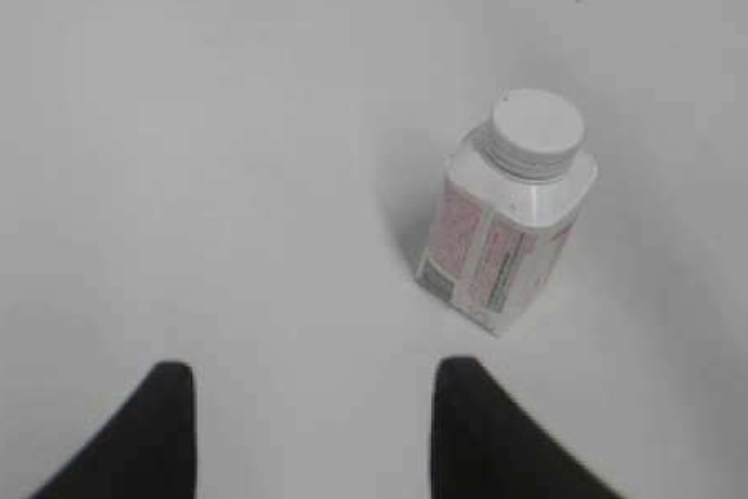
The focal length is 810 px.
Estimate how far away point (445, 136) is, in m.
0.493
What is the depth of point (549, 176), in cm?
32.4
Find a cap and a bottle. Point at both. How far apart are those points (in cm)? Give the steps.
Cap: pixel (536, 130), depth: about 32.3 cm
Bottle: pixel (503, 232), depth: about 34.1 cm
Difference across the image: about 4.3 cm
Depth difference = 34.1 - 32.3 = 1.8 cm
Straight-line distance = sqrt(difference across the image^2 + depth difference^2) = sqrt(4.3^2 + 1.8^2) = 4.7 cm
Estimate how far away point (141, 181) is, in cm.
45.8
